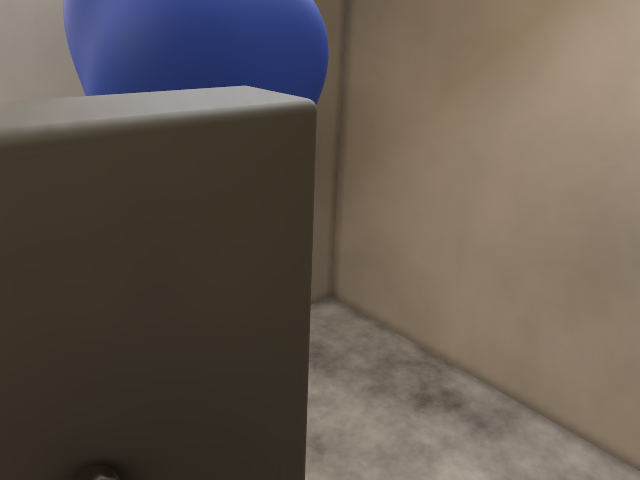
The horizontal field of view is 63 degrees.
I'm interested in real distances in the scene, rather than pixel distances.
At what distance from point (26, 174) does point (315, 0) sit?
168.4cm

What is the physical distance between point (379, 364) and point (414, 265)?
359 millimetres

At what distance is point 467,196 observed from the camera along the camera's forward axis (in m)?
1.592

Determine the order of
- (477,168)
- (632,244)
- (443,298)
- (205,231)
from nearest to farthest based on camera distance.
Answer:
(205,231) → (632,244) → (477,168) → (443,298)

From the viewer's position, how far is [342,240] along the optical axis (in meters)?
2.070

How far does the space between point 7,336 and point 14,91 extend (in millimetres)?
1236

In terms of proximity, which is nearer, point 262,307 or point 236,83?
point 262,307

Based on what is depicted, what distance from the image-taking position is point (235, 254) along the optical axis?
0.774 feet

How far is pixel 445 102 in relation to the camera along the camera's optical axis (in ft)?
5.152

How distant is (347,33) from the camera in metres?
1.793

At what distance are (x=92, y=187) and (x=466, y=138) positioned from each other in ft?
4.864

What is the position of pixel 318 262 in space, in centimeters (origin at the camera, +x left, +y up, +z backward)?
(0.6, -8.9, -208.5)

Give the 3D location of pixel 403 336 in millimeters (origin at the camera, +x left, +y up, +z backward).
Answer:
(-309, -357, -1944)

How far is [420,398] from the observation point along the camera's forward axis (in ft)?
5.357

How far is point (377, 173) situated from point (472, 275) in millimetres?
484

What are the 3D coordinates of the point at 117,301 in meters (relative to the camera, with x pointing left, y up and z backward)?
(0.079, -0.024, -0.204)

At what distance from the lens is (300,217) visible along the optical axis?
10.07 inches

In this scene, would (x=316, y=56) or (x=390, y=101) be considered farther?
(x=390, y=101)

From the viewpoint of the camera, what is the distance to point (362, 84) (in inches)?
70.79

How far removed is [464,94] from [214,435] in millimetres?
1435

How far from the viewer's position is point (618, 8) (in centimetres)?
117.8

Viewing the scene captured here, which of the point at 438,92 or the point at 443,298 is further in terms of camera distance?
the point at 443,298

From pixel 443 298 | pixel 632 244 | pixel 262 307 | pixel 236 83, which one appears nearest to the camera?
pixel 262 307
